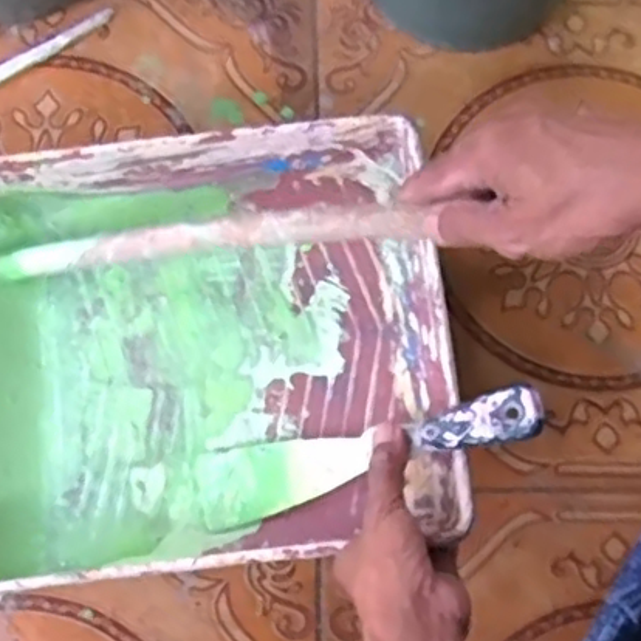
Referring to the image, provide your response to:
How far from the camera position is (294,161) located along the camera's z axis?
596 millimetres

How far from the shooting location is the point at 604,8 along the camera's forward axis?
0.732 metres

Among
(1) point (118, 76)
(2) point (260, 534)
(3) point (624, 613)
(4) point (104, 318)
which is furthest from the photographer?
(1) point (118, 76)

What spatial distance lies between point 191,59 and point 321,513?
1.227 ft

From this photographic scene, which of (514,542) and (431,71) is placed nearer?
(514,542)

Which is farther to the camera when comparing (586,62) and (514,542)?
(586,62)

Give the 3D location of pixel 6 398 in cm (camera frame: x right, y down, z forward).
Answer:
(-21.2, 5.3, 57.2)

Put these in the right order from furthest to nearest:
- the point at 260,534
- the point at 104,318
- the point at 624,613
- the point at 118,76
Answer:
the point at 118,76 → the point at 104,318 → the point at 260,534 → the point at 624,613

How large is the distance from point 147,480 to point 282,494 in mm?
91

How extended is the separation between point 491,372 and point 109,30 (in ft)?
1.286

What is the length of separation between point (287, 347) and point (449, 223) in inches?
6.53

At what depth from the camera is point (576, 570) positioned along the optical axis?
59.4 cm

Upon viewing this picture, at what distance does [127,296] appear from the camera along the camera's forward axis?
1.923 ft

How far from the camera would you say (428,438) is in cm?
48.7

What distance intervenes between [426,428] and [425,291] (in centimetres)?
9.6

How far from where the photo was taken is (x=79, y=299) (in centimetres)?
58.8

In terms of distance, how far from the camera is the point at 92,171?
57.6 cm

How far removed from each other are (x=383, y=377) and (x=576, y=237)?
0.587ft

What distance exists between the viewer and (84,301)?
23.12 inches

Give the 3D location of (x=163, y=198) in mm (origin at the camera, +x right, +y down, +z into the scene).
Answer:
(-107, -81, 594)

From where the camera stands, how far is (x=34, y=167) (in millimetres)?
568

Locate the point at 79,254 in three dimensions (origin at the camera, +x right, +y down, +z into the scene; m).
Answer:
(-0.152, -0.041, 0.545)

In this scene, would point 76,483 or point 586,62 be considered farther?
point 586,62
